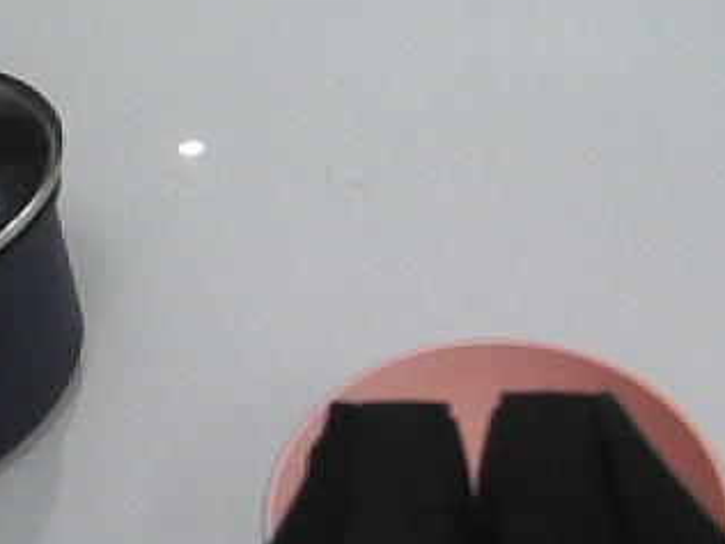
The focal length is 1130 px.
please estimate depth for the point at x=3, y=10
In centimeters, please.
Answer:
76.0 cm
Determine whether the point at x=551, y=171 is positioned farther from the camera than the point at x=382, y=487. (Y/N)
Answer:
Y
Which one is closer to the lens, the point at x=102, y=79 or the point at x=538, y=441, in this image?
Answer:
the point at x=538, y=441
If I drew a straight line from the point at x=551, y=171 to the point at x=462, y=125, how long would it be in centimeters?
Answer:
6.6 cm
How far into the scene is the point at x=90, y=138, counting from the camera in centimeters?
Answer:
62.0 cm
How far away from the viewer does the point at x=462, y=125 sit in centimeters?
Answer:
61.2 cm
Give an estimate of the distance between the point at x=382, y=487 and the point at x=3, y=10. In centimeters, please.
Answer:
73.0 cm
